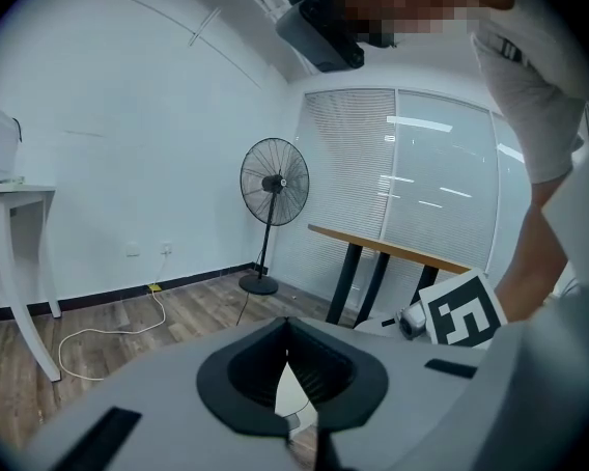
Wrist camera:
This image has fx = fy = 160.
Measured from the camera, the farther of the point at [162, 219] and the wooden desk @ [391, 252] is the point at [162, 219].
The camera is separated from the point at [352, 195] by 5.1 feet.
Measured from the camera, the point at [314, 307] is 4.7 feet away.
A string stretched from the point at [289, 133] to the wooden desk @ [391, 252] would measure 6.5 feet.
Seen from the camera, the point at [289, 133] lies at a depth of 6.0 feet.
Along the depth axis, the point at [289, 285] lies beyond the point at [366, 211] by 1.1 feet.
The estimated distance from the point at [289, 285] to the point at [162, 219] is 4.8 feet.
